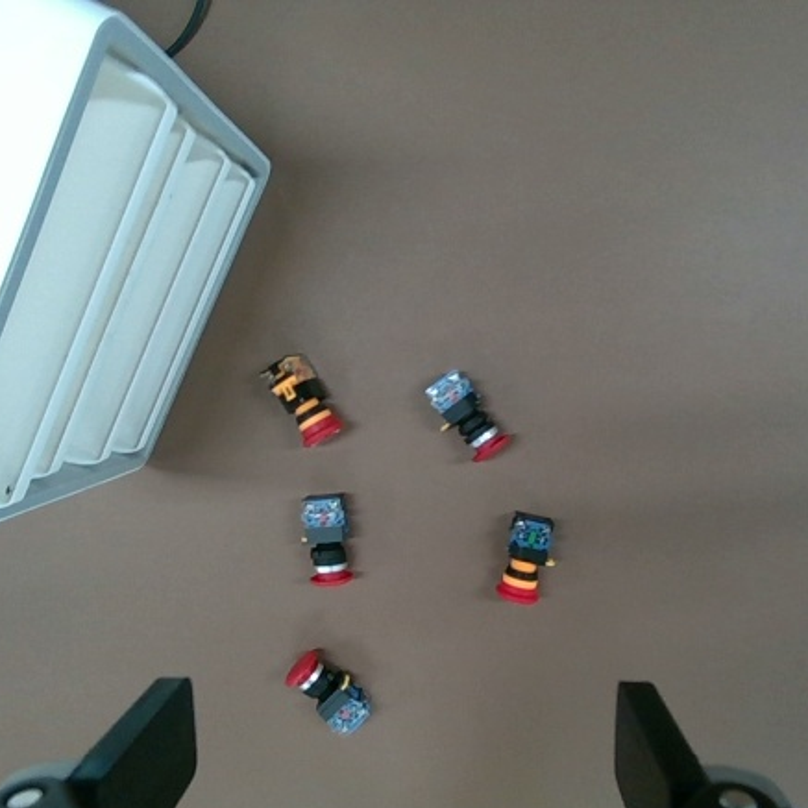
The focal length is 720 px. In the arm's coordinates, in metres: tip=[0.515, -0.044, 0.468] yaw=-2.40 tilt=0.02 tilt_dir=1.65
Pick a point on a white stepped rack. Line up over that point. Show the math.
White stepped rack: at (56, 195)
Going straight down, the gripper lands at: (445, 466)
Offset right in the image ≈ -0.182 m
Offset up in the image ≈ 0.170 m
Image right, in the arm's axes = (cos(yaw), sin(yaw)) = (cos(-2.40), sin(-2.40)) = (-0.737, -0.675)
Image up, in the arm's axes = (-sin(yaw), cos(yaw)) = (0.675, -0.737)
Move = offset right × image right + offset up × image up = -0.182 × (-0.737, -0.675) + 0.170 × (0.675, -0.737) = (0.249, -0.002) m
New position = tip + move = (0.515, -0.044) + (0.249, -0.002) = (0.764, -0.046) m
Distance to move = √(0.249² + (-0.002)²) = 0.249 m
Lined up before the move (within 0.02 m)? 0.249 ≥ 0.02, so no
